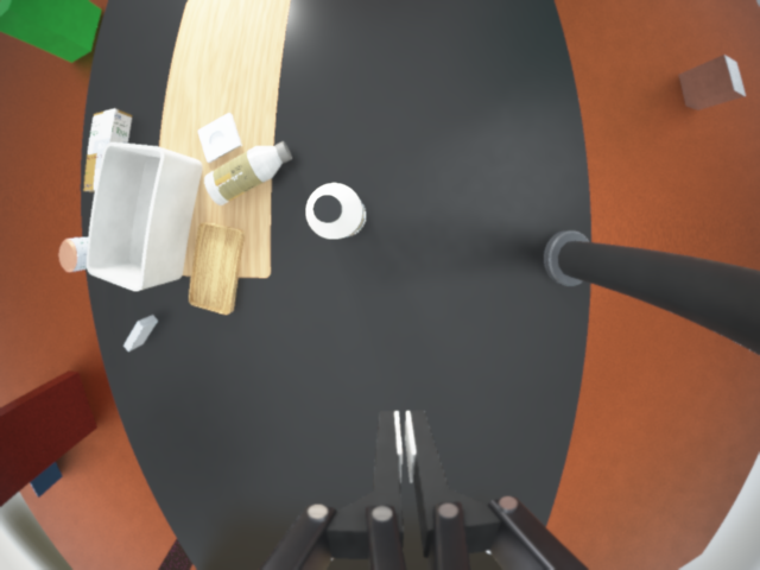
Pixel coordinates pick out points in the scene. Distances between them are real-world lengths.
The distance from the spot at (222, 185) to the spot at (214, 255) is 124 millimeters.
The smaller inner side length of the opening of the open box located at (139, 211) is 122 millimeters.
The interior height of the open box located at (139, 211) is 108 millimeters.
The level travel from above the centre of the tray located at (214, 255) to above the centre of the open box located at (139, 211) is 146 millimeters.
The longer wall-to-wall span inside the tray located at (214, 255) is 134 millimeters.
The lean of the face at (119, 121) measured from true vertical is 1 deg.
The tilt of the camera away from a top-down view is 9 deg.
